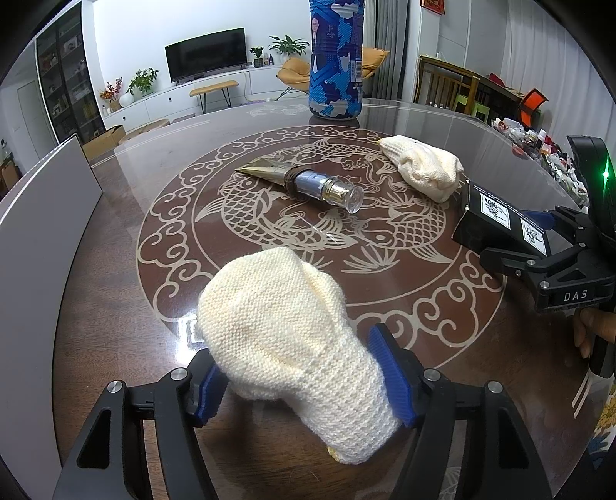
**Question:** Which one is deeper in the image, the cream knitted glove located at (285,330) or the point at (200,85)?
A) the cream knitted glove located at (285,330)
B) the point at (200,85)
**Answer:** B

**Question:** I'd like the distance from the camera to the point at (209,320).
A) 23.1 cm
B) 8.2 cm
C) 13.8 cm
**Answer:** B

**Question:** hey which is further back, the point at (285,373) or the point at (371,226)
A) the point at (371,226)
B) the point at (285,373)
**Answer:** A

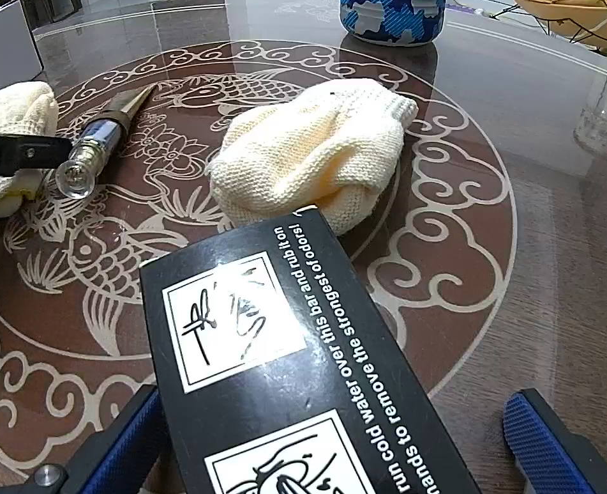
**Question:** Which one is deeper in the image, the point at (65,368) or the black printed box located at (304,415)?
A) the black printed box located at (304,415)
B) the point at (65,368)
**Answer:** B

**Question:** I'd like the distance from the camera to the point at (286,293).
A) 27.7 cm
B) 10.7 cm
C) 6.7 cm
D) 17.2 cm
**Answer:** B

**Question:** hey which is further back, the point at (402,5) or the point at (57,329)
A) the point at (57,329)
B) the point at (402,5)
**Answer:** B

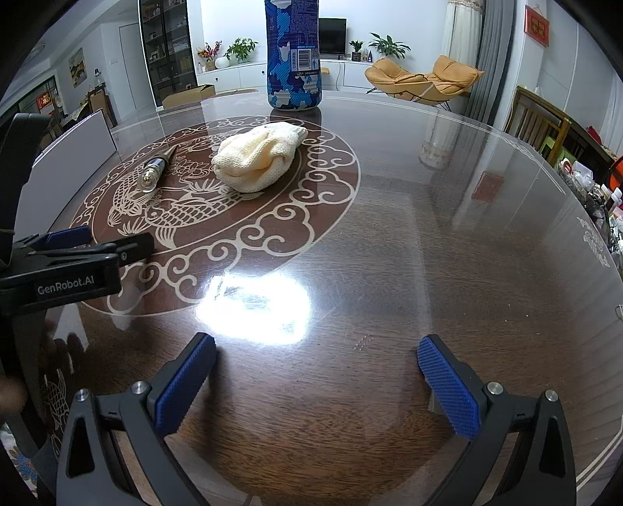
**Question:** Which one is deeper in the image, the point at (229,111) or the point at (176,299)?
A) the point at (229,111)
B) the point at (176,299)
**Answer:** A

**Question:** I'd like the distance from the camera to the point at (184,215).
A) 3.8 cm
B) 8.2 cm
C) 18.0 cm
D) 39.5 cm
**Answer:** C

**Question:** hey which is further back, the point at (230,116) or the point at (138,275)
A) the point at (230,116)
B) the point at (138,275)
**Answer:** A

